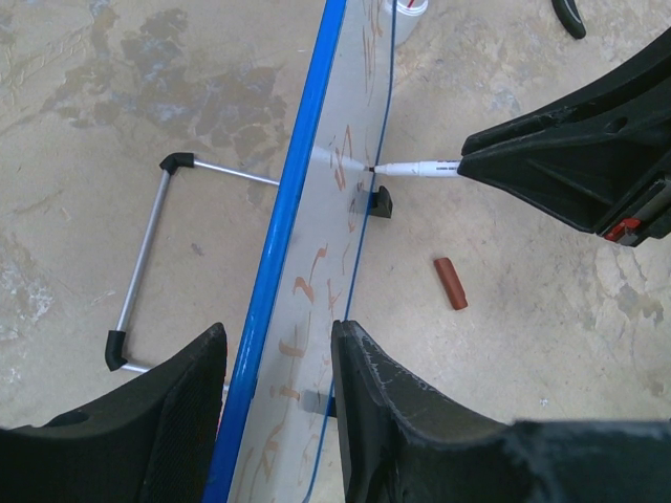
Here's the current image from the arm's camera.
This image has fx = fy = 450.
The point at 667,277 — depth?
410 millimeters
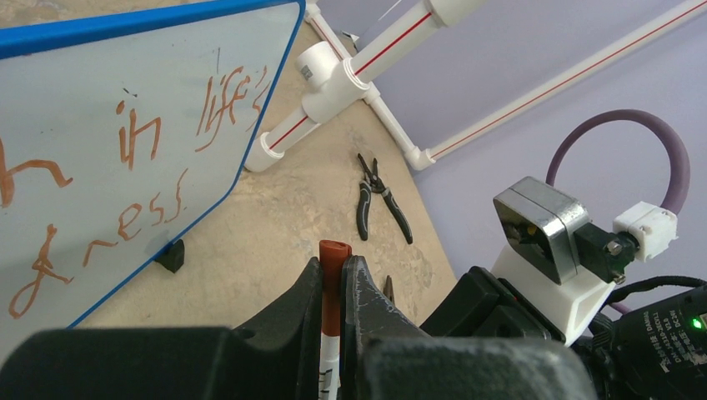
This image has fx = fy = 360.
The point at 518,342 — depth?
34 millimeters
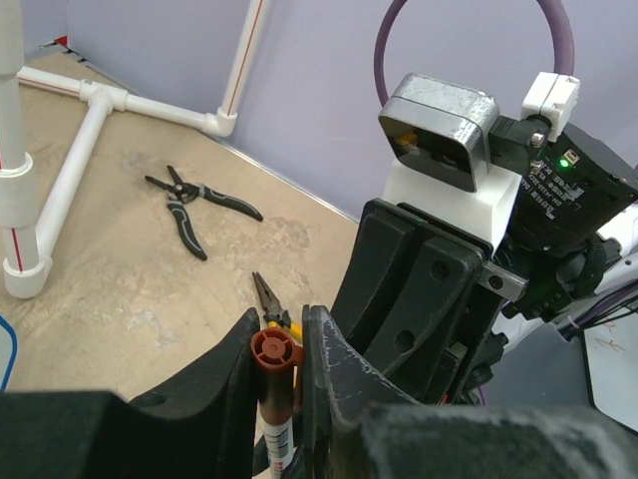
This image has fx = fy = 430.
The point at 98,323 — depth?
448 millimeters
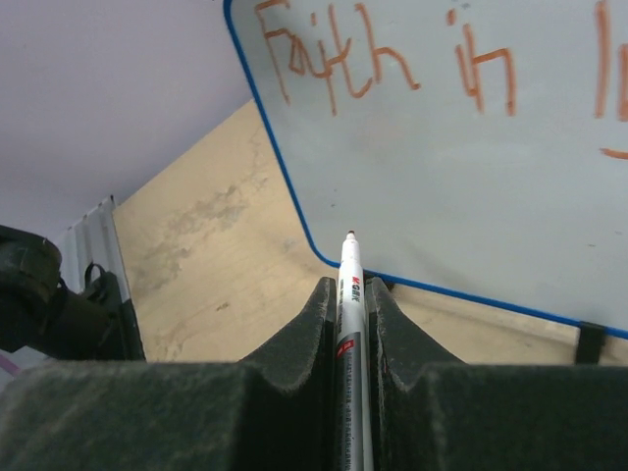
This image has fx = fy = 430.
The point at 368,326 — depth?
125 millimeters
